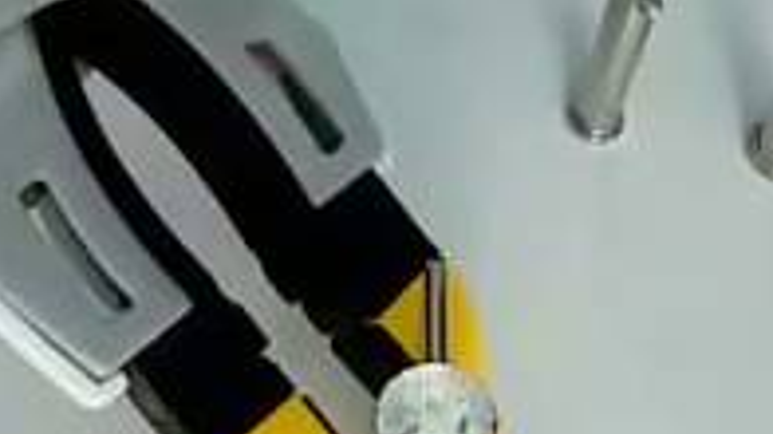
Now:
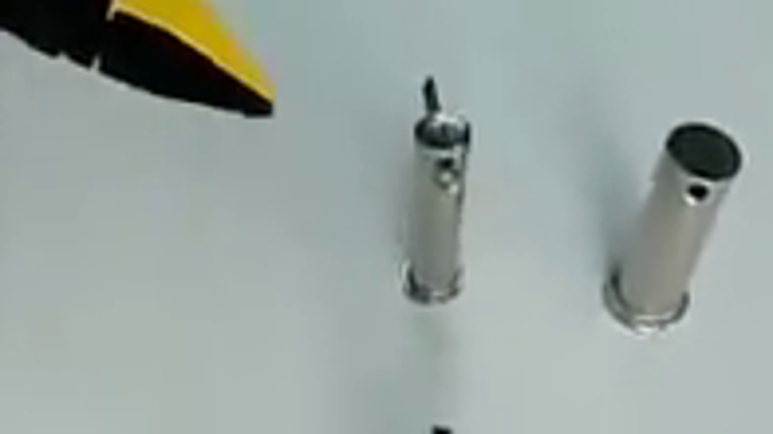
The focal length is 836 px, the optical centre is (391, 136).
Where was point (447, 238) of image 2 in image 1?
[622, 74]
